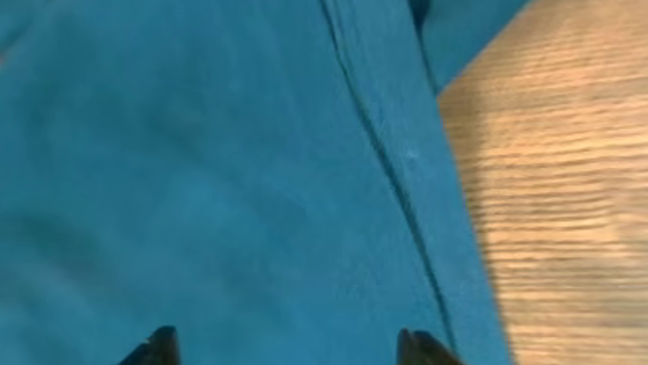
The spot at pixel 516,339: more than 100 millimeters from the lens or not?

yes

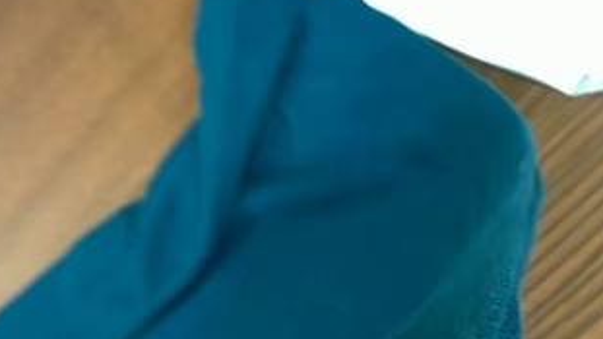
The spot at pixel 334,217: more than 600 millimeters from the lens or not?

no

